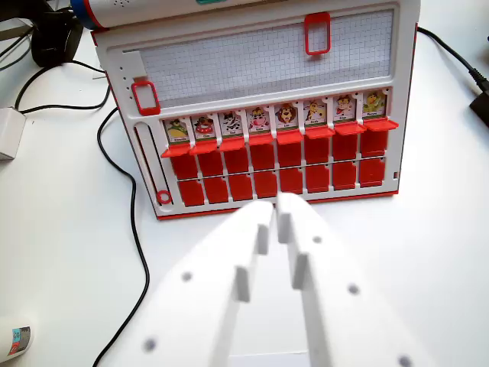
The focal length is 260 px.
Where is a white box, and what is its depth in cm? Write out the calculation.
Pixel: (9, 131)
Edges: (13, 108), (13, 159)
Size in pixels = 159 - 108 = 51 px
Actual size ≈ 8.4 cm
Distance = focal length * actual size / size in pixels = 260 * 8.4 / 51 = 42.8 cm
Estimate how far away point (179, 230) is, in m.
0.343
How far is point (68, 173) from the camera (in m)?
0.396
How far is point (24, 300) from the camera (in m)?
0.331
